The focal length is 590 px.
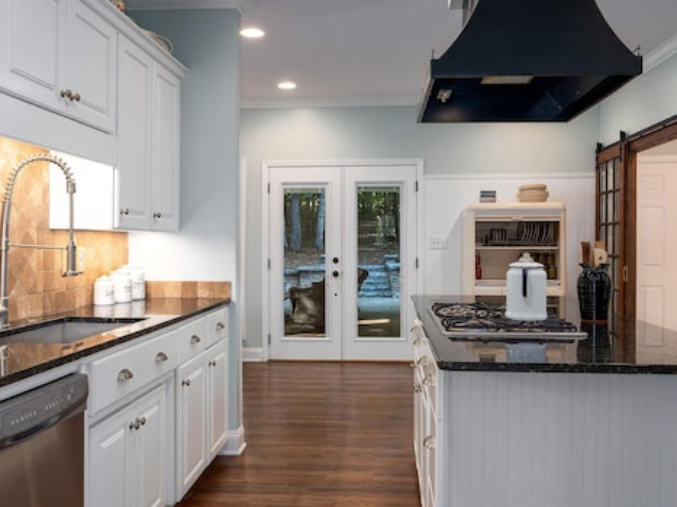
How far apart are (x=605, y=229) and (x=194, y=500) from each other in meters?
4.47

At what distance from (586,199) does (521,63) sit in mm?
4128

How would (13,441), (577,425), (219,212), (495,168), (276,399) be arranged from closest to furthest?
(13,441)
(577,425)
(219,212)
(276,399)
(495,168)

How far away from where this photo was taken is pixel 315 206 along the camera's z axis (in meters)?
6.23

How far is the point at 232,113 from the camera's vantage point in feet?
11.7

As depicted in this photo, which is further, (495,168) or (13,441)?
(495,168)

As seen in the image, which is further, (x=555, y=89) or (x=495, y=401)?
(x=555, y=89)

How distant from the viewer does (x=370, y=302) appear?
20.4 feet

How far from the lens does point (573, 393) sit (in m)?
1.81

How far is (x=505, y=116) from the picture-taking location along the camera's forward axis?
124 inches

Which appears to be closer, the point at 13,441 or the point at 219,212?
the point at 13,441

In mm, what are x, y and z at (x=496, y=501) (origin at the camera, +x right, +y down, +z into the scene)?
(488, 768, 1827)

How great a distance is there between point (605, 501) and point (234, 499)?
1794 millimetres

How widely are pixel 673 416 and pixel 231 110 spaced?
2.77 m

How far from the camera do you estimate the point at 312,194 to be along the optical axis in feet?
20.5

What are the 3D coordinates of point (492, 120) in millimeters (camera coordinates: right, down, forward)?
(828, -714, 3201)

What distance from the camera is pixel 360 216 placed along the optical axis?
619 centimetres

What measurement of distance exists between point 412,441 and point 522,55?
8.08ft

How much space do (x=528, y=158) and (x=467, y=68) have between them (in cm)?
405

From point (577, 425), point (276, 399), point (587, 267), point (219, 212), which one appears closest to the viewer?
point (577, 425)

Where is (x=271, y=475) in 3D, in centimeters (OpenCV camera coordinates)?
(-36, 121, 321)

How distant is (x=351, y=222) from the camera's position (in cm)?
617

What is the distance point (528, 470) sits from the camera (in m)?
1.82
